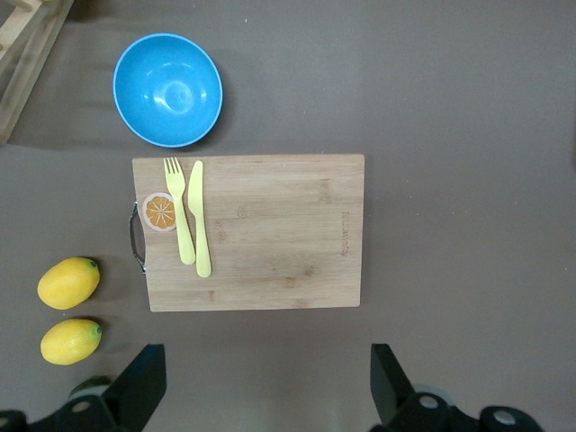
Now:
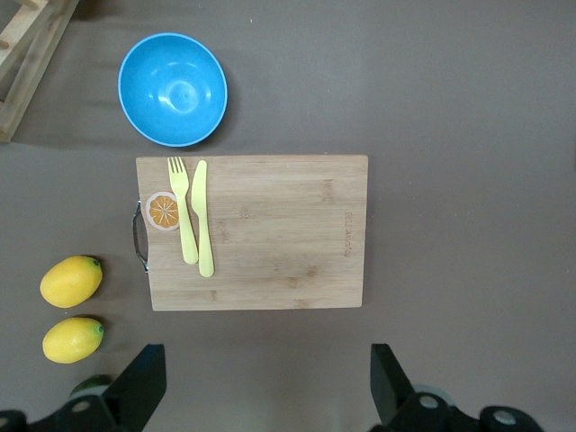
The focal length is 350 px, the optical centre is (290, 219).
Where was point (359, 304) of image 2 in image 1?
[357, 303]
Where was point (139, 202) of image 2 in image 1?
[135, 203]
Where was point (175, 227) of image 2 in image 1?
[171, 227]
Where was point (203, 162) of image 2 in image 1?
[200, 162]
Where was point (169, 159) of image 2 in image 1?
[165, 160]
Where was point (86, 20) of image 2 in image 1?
[81, 21]
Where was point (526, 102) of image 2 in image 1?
[522, 99]
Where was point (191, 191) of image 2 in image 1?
[187, 191]
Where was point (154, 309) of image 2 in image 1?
[152, 310]
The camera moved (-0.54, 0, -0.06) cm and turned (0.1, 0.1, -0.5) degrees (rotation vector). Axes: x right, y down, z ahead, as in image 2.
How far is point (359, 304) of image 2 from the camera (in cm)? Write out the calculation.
Same point in image 1: (357, 303)
Lens distortion: small
Corrected for the turn = (357, 303) rotated by (-0.1, -0.1, 0.5) degrees = (356, 304)
Parallax in x = 356 - 359 = -3 px, too small to triangulate
Estimated depth ≈ 54.8 cm
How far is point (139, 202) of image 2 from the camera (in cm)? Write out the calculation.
Same point in image 1: (135, 203)
Lens distortion: small
Corrected for the turn = (135, 203) rotated by (-0.1, -0.1, 0.5) degrees = (134, 202)
Parallax in x = 134 - 139 = -5 px, too small to triangulate
Estimated depth ≈ 51.1 cm
